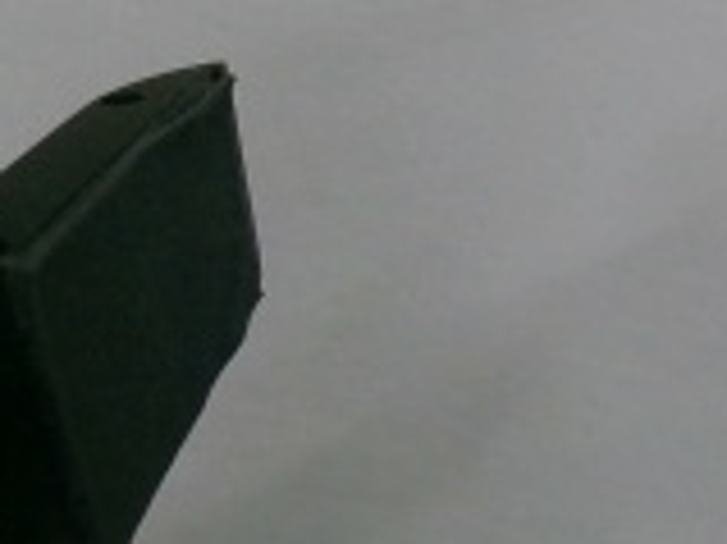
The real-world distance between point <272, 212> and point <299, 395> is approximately 3 cm.
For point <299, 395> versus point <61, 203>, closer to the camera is point <61, 203>.
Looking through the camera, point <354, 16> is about 18 cm away.
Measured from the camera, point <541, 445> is 15 cm away.
